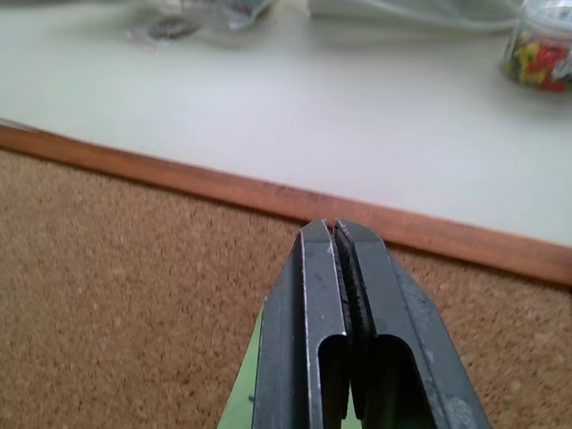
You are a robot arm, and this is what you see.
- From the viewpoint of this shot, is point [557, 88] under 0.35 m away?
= Yep.
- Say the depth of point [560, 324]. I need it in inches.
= 4.7
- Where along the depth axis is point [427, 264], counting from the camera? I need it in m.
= 0.139
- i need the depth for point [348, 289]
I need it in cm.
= 6.9
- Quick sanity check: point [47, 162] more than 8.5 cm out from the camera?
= Yep.
